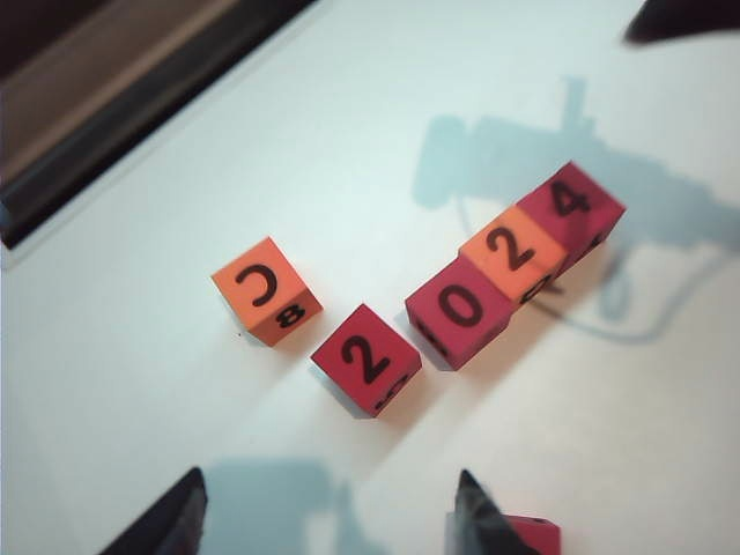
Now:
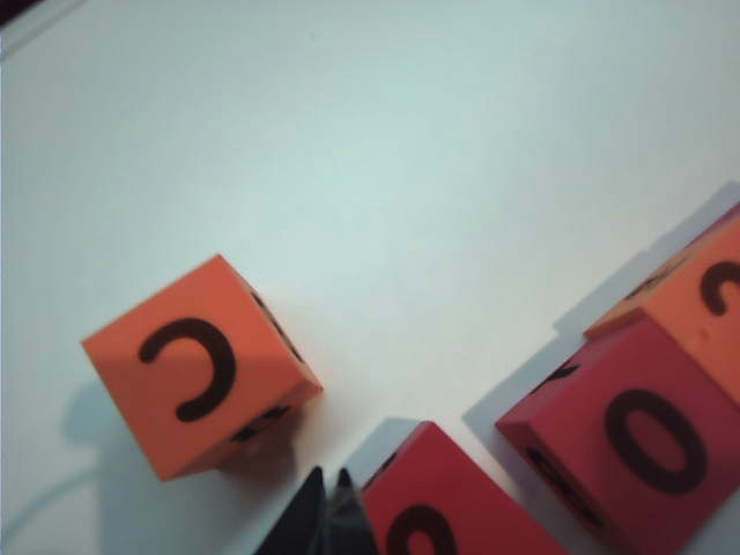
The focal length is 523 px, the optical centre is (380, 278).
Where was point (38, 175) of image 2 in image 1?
[177, 210]
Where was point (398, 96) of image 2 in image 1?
[363, 157]
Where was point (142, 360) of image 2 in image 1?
[237, 282]
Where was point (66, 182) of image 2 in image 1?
[191, 213]
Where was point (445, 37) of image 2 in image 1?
[389, 123]
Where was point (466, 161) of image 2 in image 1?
[399, 189]
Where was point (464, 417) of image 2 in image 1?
[394, 319]
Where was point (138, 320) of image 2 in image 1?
[234, 266]
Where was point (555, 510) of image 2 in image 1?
[438, 360]
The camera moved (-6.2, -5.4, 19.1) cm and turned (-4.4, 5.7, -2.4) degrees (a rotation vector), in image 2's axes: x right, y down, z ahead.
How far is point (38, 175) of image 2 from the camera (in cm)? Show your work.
In image 1: (177, 210)
Lens distortion: small
With the camera's turn undone = (177, 210) rotated by (4.4, -5.7, 2.4) degrees = (115, 154)
Disparity in x = 115 − 38 = 77 px
Pixels from centre = 115 − 380 = -265 px
Depth = (focal length × move right − pixels from centre × move ahead) / disparity = (523 × (-6.2) − (-265) × 19.1) / 77 = (-3242.6 − (-5061.5)) / 77 = 1818.9 / 77 = 23.6 cm
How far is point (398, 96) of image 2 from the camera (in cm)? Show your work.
In image 1: (363, 157)
Lens distortion: small
With the camera's turn undone = (363, 157) rotated by (4.4, -5.7, 2.4) degrees = (316, 111)
Disparity in x = 316 − 398 = -82 px
Pixels from centre = 316 − 380 = -64 px
Depth = (focal length × move right − pixels from centre × move ahead) / disparity = (523 × (-6.2) − (-64) × 19.1) / (-82) = (-3242.6 − (-1222.4)) / (-82) = -2020.2 / (-82) = 24.6 cm
